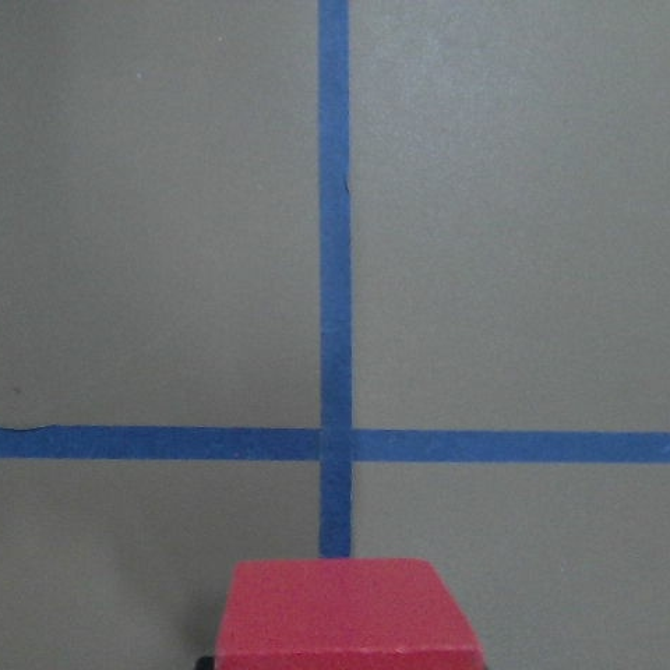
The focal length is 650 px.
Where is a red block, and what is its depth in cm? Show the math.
Position in the image: (338, 613)
Endpoints: (225, 614), (464, 614)
Size in the image = 464 - 225 = 239 px
Real size ≈ 5.1 cm
Depth = focal length * real size / size in the image = 650 * 5.1 / 239 = 13.9 cm
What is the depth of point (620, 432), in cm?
21.0
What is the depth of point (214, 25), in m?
0.208
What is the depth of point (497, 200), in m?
0.212
